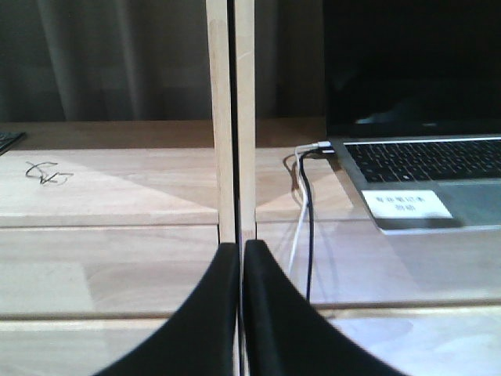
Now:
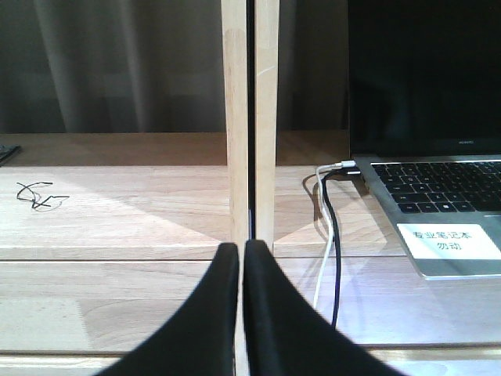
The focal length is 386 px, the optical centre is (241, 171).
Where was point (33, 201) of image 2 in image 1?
[41, 178]
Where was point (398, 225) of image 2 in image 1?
[363, 192]
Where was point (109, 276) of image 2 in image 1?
[111, 241]
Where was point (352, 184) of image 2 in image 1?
[327, 161]
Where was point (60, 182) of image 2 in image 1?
[64, 162]
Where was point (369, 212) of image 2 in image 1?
[340, 184]
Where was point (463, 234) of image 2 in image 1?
[418, 198]
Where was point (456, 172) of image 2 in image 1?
[419, 150]
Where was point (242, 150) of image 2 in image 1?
[226, 125]
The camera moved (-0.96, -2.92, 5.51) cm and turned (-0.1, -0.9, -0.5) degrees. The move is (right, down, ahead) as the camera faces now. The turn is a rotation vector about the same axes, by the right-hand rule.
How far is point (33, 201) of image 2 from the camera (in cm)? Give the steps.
Match in image 1: (41, 178)
Lens distortion: small
Corrected for the turn = (41, 178) rotated by (0.1, 0.9, 0.5) degrees = (49, 176)
Disparity in y = 176 − 201 = -25 px
Pixels from centre = 176 − 171 = 5 px
Depth = (focal length × move down − pixels from centre × move ahead) ÷ disparity = (386 × (-2.92) − 5 × 5.51) ÷ (-25) = (-1127.12 − 27.55) ÷ (-25) = -1154.67 ÷ (-25) = 46.2 cm
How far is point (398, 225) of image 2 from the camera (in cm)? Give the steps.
Match in image 1: (363, 192)
Lens distortion: small
Corrected for the turn = (363, 192) rotated by (0.1, 0.9, 0.5) degrees = (370, 193)
Disparity in y = 193 − 225 = -32 px
Pixels from centre = 193 − 171 = 22 px
Depth = (focal length × move down − pixels from centre × move ahead) ÷ disparity = (386 × (-2.92) − 22 × 5.51) ÷ (-32) = (-1127.12 − 121.22) ÷ (-32) = -1248.34 ÷ (-32) = 39.0 cm
